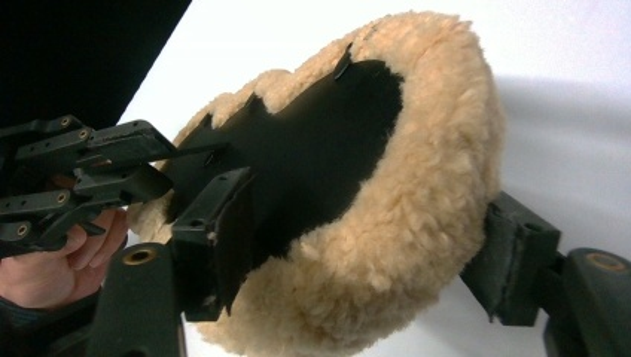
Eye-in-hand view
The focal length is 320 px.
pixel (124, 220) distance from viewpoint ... 24 centimeters
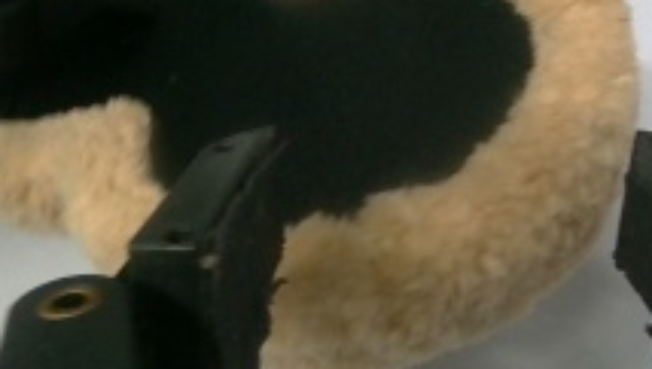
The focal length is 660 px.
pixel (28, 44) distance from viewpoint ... 19 centimeters
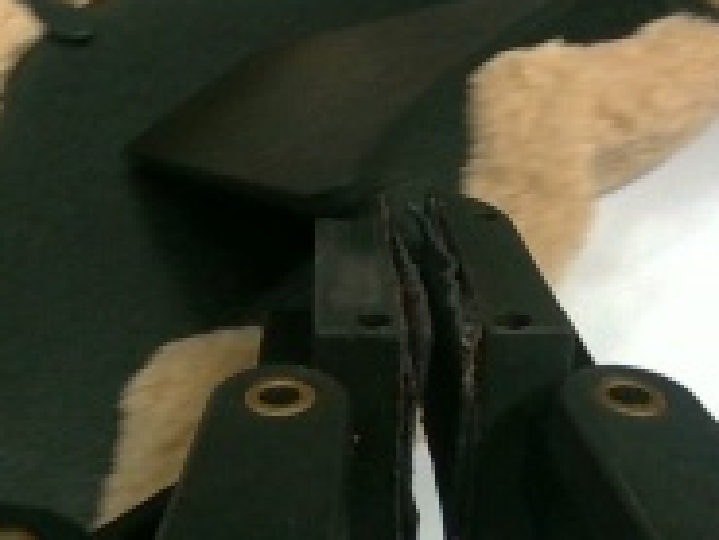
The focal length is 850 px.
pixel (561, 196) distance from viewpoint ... 15 centimeters
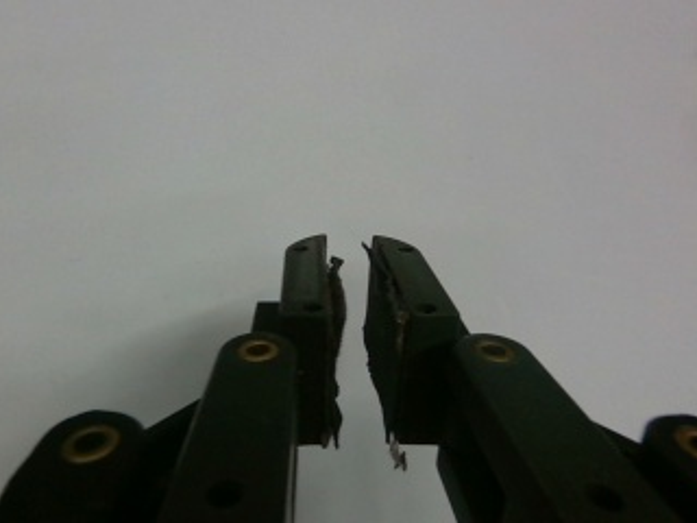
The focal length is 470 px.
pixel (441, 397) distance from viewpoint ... 8 centimeters
